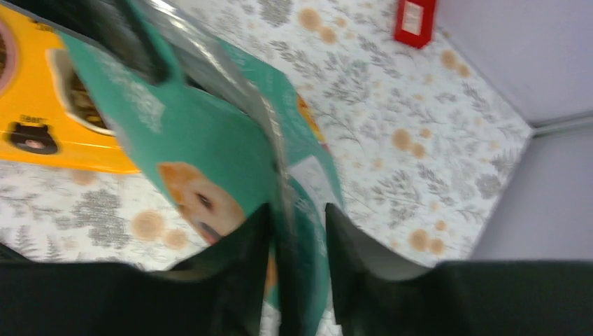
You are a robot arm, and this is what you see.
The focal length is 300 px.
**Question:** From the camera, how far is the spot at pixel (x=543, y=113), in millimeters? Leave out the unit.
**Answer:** 631

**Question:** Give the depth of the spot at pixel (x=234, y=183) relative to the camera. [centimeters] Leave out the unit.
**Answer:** 15.1

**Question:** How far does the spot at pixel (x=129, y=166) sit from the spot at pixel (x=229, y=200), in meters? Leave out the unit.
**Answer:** 0.298

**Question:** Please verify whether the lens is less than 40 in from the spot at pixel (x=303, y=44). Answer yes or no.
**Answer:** Yes

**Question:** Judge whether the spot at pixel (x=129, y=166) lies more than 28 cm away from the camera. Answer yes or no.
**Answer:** Yes

